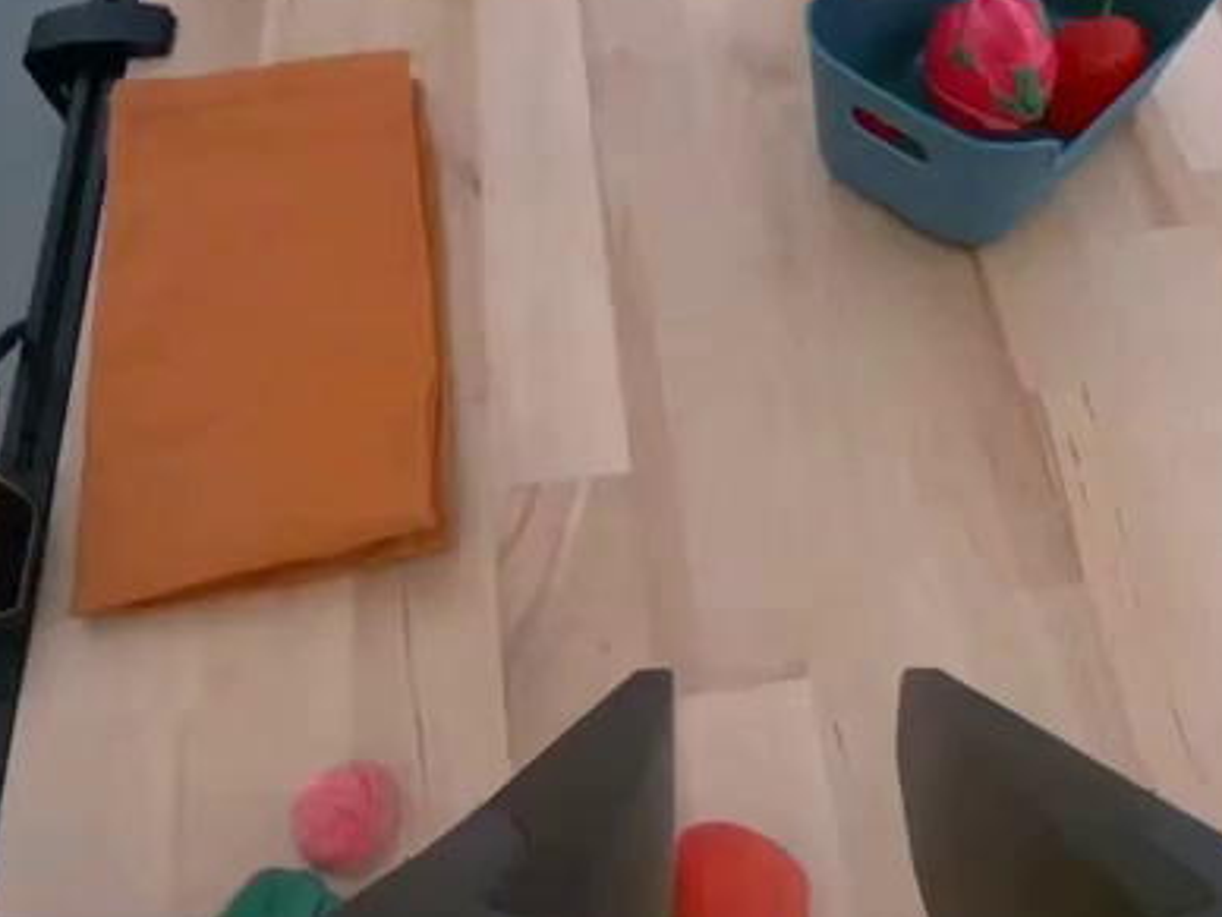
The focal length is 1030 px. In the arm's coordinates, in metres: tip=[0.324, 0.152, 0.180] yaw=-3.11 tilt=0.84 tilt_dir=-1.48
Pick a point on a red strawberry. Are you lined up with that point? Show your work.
Red strawberry: pixel (1100, 45)
Where the gripper would land if lowered straight down: (790, 908)
Offset right in the image ≈ 0.128 m
Offset up in the image ≈ 0.303 m
Image right, in the arm's axes = (cos(yaw), sin(yaw)) = (cos(-3.11), sin(-3.11)) = (-1.000, -0.032)
Image up, in the arm's axes = (-sin(yaw), cos(yaw)) = (0.032, -1.000)
Move = offset right × image right + offset up × image up = 0.128 × (-1.000, -0.032) + 0.303 × (0.032, -1.000) = (-0.118, -0.307) m
New position = tip + move = (0.324, 0.152) + (-0.118, -0.307) = (0.206, -0.155) m
Distance to move = √((-0.118)² + (-0.307)²) = 0.329 m
Lined up (within 0.02 m)? 0.329 ≥ 0.02, so no
